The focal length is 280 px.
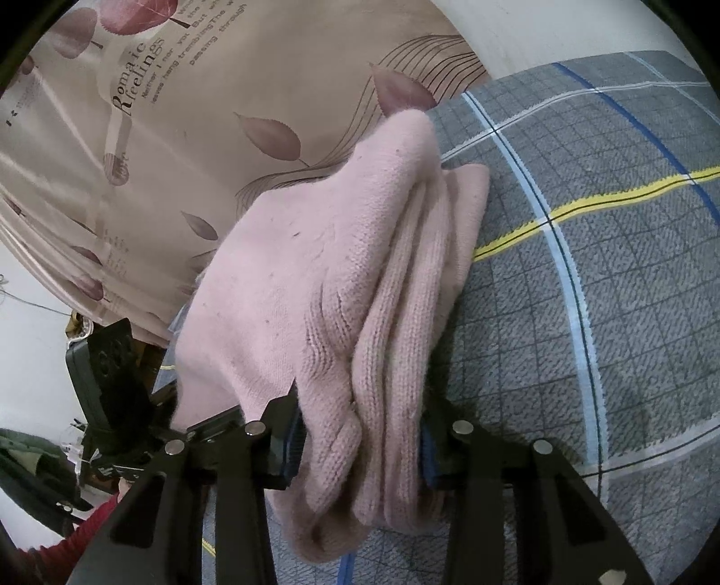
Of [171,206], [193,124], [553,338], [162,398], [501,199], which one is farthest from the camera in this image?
[171,206]

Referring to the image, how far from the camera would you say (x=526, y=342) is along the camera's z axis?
0.311 feet

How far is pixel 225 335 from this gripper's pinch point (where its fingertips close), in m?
0.094

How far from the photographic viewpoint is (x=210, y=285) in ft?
0.650

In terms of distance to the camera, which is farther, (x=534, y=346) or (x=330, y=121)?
(x=330, y=121)

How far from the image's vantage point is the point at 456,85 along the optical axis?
197mm

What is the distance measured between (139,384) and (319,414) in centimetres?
20.7

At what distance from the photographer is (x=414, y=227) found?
11.0 centimetres

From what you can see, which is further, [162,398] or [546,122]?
[162,398]

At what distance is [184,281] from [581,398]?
0.778 meters

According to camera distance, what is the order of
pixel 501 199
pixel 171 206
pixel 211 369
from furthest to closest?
1. pixel 171 206
2. pixel 211 369
3. pixel 501 199

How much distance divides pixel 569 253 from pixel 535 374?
56 mm

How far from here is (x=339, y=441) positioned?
7.8 centimetres

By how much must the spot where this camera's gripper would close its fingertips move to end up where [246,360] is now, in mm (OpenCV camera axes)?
(-64, -5, 13)

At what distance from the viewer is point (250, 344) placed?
0.147 m

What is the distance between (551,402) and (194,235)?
592mm

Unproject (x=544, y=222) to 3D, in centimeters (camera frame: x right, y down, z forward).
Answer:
(9.1, -4.0, 10.9)

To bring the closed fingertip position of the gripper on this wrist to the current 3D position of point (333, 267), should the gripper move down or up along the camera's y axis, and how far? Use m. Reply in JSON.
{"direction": "up", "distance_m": 0.050}

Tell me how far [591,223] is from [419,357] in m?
0.102

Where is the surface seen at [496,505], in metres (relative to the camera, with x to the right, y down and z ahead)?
(0.032, 0.047, 0.045)

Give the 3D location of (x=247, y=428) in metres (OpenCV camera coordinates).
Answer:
(-0.036, 0.040, 0.077)

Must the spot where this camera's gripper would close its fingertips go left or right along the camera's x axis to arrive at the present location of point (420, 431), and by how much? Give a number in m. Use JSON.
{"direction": "right", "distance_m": 0.019}

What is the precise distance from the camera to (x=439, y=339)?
0.125m

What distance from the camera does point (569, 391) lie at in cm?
7.3

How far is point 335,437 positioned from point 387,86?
0.970 feet

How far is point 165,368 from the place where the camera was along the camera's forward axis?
22.17 inches

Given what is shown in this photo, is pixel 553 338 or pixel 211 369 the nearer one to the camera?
pixel 553 338
